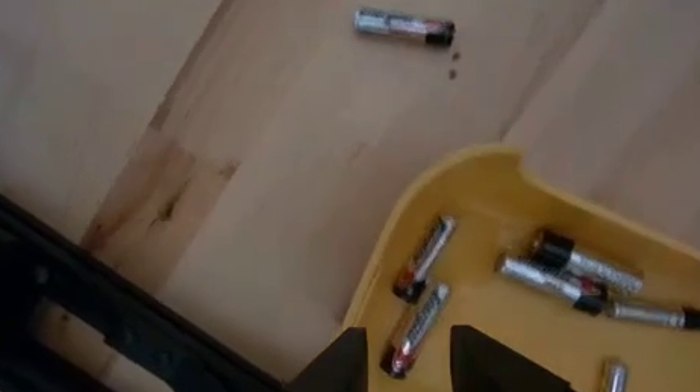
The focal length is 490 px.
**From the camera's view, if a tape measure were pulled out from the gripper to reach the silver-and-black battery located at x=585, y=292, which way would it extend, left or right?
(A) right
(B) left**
A

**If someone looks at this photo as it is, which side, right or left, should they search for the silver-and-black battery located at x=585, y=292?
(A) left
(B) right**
B

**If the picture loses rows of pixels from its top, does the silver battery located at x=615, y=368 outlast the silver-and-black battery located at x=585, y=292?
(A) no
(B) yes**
B

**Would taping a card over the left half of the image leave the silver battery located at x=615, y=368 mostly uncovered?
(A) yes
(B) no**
A

